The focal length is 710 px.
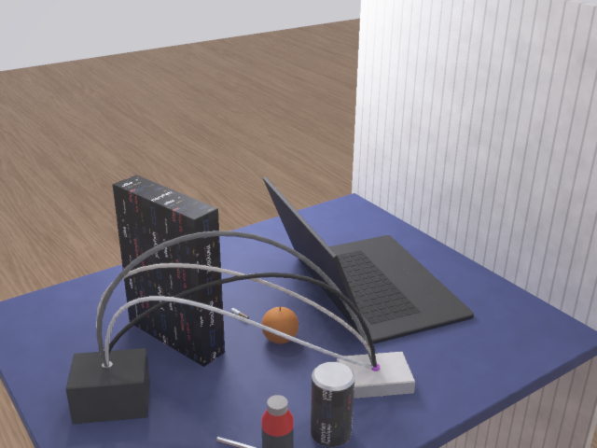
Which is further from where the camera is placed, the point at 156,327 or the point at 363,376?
the point at 156,327

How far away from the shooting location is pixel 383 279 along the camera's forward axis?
5.013ft

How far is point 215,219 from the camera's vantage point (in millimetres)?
1186

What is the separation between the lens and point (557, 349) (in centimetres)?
134.2

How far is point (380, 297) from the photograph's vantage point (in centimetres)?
146.8

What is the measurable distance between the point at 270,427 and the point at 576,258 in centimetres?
71.5

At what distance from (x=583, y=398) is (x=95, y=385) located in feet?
3.19

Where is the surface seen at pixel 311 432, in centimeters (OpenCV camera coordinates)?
(2.0, 33.1, 113.2)

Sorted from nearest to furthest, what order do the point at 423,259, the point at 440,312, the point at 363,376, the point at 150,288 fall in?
the point at 363,376
the point at 150,288
the point at 440,312
the point at 423,259

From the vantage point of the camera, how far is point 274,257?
1632 mm

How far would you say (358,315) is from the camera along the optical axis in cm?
119.2

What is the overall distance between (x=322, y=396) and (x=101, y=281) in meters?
0.67

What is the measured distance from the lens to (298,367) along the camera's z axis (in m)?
1.29

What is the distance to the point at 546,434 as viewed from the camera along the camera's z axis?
1.58m

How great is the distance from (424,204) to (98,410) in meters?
0.91

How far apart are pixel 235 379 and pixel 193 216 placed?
0.31 m

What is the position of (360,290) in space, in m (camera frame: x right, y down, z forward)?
(0.130, 0.139, 1.491)

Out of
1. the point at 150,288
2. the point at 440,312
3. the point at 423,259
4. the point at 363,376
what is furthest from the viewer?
the point at 423,259

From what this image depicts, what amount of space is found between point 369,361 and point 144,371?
39.0 centimetres

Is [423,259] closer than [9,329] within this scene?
No

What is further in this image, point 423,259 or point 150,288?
point 423,259

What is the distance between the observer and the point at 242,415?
117.8cm

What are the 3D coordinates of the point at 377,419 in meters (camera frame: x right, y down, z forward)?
(0.130, 0.321, 1.173)
